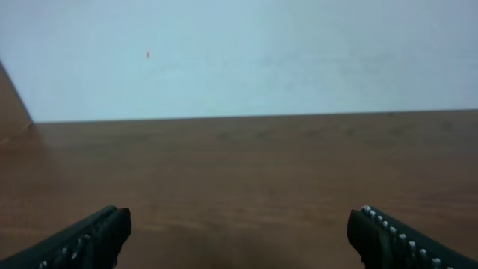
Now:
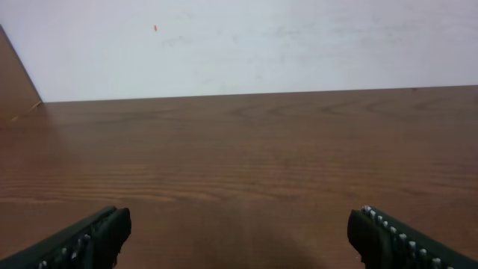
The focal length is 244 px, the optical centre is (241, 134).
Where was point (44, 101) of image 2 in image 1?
[35, 121]
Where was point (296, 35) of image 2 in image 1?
[282, 63]
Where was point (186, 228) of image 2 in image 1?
[178, 258]
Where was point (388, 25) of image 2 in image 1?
[366, 56]
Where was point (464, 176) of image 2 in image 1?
[431, 203]
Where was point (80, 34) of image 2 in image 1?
[73, 58]
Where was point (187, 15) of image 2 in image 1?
[178, 43]
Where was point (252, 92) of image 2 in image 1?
[240, 114]
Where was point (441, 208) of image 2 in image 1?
hidden
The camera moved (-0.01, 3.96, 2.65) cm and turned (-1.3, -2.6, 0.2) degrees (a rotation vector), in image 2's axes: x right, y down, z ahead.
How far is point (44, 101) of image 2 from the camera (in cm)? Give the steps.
Same point in image 1: (35, 121)
Lens distortion: small
Corrected for the turn = (35, 121) rotated by (1.3, 2.6, -0.2) degrees = (53, 117)
Shift in y = 117 − 101 = 16 px
Pixels from centre = 117 − 134 = -17 px
Depth = (focal length × move down − pixels from centre × move ahead) ÷ shift = (244 × 3.96 − (-17) × 2.65) ÷ 16 = (966.24 − (-45.05)) ÷ 16 = 1011.29 ÷ 16 = 63.2 cm
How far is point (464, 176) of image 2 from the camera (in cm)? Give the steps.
Same point in image 1: (431, 203)
Lens distortion: small
Corrected for the turn = (431, 203) rotated by (1.3, 2.6, -0.2) degrees = (448, 199)
Shift in y = 199 − 176 = 23 px
Pixels from centre = 199 − 134 = 65 px
Depth = (focal length × move down − pixels from centre × move ahead) ÷ shift = (244 × 3.96 − 65 × 2.65) ÷ 23 = (966.24 − 172.25) ÷ 23 = 793.99 ÷ 23 = 34.5 cm
